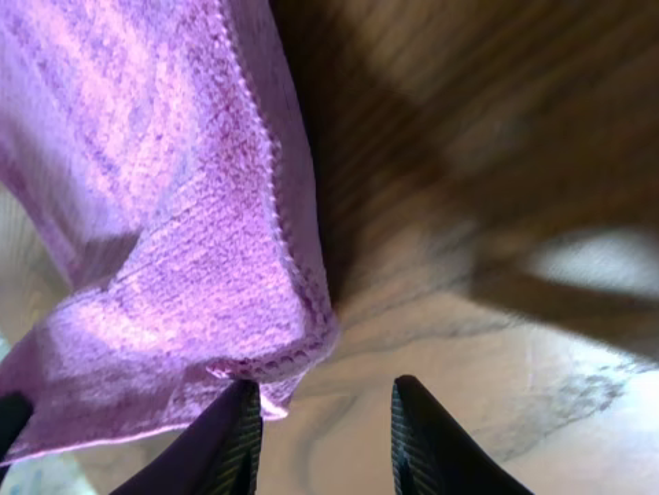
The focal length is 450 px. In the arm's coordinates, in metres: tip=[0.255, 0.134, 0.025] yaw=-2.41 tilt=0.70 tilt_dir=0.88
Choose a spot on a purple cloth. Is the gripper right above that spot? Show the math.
Purple cloth: pixel (117, 102)
Spot straight below the gripper: (413, 321)
Offset right in the image ≈ -0.139 m
Offset up in the image ≈ 0.039 m
Image right, in the arm's axes = (cos(yaw), sin(yaw)) = (cos(-2.41), sin(-2.41)) = (-0.744, -0.668)
Image up, in the arm's axes = (-sin(yaw), cos(yaw)) = (0.668, -0.744)
Move = offset right × image right + offset up × image up = -0.139 × (-0.744, -0.668) + 0.039 × (0.668, -0.744) = (0.129, 0.064) m
Goal = tip + move = (0.255, 0.134) + (0.129, 0.064) = (0.384, 0.198) m
Distance to move = √(0.129² + 0.064²) = 0.144 m
Lined up (within 0.02 m)? 0.144 ≥ 0.02, so no
